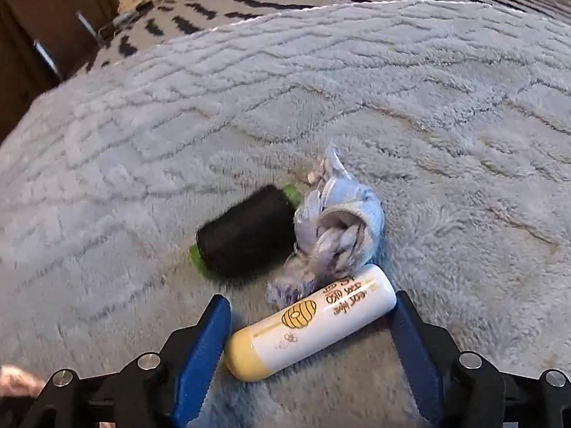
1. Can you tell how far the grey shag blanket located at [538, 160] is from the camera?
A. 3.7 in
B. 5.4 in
B
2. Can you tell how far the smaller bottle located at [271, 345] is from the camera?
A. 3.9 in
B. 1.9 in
A
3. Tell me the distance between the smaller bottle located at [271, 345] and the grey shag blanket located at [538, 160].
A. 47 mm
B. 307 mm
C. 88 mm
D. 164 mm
D
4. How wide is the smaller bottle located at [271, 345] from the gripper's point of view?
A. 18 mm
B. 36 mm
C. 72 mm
A
